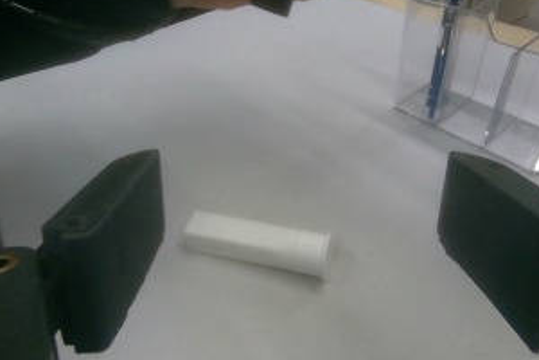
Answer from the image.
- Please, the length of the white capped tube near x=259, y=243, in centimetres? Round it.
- 9 centimetres.
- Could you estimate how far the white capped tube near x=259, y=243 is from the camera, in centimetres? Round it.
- 23 centimetres.
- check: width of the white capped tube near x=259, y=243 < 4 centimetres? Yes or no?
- Yes.
